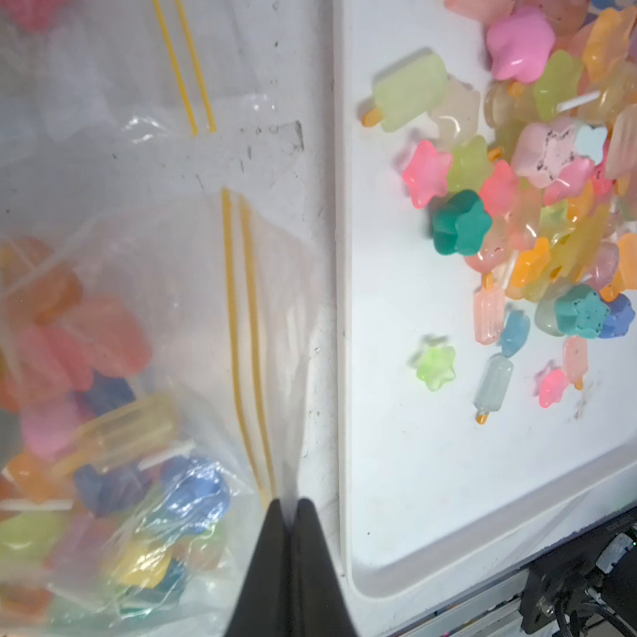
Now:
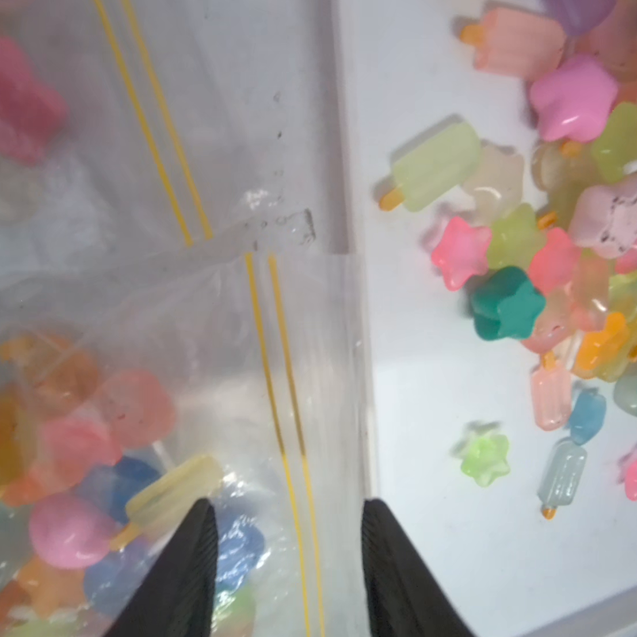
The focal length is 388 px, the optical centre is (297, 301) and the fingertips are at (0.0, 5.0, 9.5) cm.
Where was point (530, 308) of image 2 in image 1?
[480, 225]
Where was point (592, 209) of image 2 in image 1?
[531, 141]
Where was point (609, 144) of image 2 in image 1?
[546, 85]
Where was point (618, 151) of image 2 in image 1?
[553, 92]
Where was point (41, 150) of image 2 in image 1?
[50, 14]
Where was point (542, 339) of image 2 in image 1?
[486, 259]
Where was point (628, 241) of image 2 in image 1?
[556, 172]
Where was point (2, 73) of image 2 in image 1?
out of view
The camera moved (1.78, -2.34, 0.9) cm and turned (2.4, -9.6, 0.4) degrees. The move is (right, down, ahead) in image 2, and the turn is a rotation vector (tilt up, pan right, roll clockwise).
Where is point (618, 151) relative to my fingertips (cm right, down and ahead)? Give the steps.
Match in image 1: (553, 92)
Lens distortion: small, but non-square pixels can throw off triangulation
Estimated depth ≈ 11.6 cm
Right of the camera ≈ 9.6 cm
Down from the camera ≈ -4.2 cm
Offset = (right, down, depth) - fingertips = (9.6, -4.2, 11.6) - (0.0, 5.0, 9.5) = (9.6, -9.2, 2.1) cm
If I closed now, would that point be between the fingertips? no
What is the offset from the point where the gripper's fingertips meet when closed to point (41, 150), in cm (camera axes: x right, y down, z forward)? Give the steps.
Match in image 1: (50, 14)
Lens distortion: small
Corrected for the turn = (50, 14) rotated by (-2.4, 9.6, -0.4) degrees = (137, 62)
Parallax in x = 137 - 41 = 96 px
Pixels from centre = 137 - 297 = -160 px
Depth = (focal length · move right - pixels from centre · move ahead) / parallax = (388 · 1.78 - (-160) · 0.9) / 96 = (690.64 - (-144)) / 96 = 834.64 / 96 = 8.7 cm
Right of the camera ≈ -5.7 cm
Down from the camera ≈ -3.2 cm
Offset = (right, down, depth) - fingertips = (-5.7, -3.2, 8.7) - (0.0, 5.0, 9.5) = (-5.7, -8.2, -0.8) cm
If I closed now, would that point be between the fingertips? no
